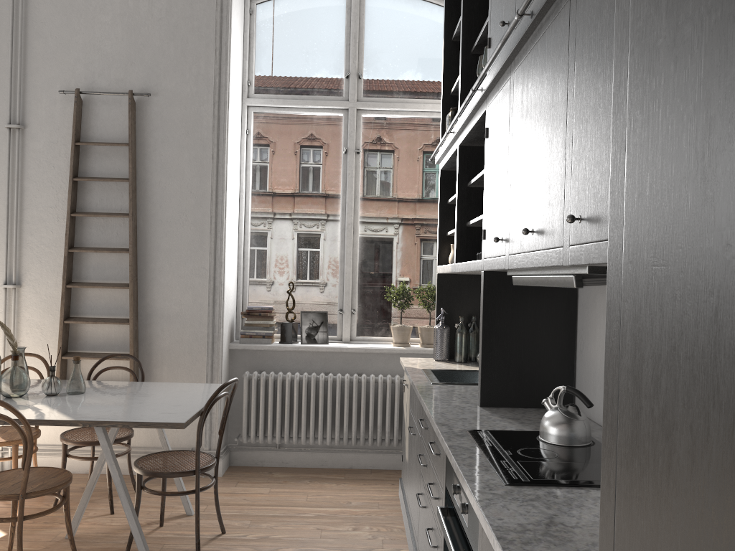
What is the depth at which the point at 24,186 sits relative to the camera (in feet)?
15.3

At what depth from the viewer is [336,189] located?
519 centimetres

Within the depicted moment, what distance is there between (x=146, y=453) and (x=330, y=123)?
115 inches

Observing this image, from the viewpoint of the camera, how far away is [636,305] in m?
0.75

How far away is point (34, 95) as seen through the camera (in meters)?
4.65

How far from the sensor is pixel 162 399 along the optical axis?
11.6 ft

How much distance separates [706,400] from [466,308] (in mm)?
3731

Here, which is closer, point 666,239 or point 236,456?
point 666,239

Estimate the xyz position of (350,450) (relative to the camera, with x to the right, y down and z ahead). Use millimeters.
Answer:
(-132, 1320, 4963)

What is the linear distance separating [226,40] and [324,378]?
259cm

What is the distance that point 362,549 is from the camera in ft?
11.4

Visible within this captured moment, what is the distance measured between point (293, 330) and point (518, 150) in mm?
3138

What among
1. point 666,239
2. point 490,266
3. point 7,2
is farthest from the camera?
point 7,2

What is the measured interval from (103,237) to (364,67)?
8.01 feet

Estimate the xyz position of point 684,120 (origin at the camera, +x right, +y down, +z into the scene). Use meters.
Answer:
(0.33, -0.17, 0.65)

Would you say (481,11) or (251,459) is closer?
(481,11)

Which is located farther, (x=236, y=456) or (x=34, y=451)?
(x=236, y=456)

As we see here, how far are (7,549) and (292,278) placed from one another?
2659mm

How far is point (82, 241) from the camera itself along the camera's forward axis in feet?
15.3

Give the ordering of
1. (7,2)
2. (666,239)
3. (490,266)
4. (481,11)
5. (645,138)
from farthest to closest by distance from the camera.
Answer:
(7,2), (481,11), (490,266), (645,138), (666,239)

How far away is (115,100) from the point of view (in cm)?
466

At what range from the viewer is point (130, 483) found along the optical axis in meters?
4.45

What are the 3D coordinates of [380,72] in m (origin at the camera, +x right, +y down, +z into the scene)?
(0.10, -1.70, 5.19)
